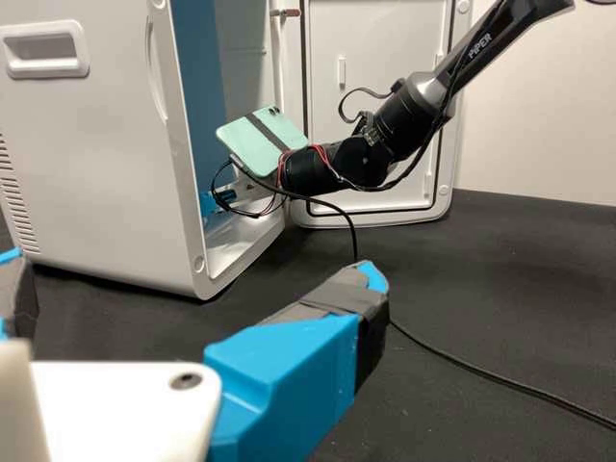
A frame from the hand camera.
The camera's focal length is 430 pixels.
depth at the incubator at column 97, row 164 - 45.1 cm
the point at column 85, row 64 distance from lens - 40.9 cm
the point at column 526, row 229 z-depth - 65.0 cm
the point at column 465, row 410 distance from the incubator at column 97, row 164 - 41.6 cm
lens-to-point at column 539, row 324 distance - 44.0 cm
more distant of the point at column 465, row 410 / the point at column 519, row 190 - The point at column 519, row 190
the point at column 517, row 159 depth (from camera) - 76.2 cm
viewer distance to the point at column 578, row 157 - 72.0 cm
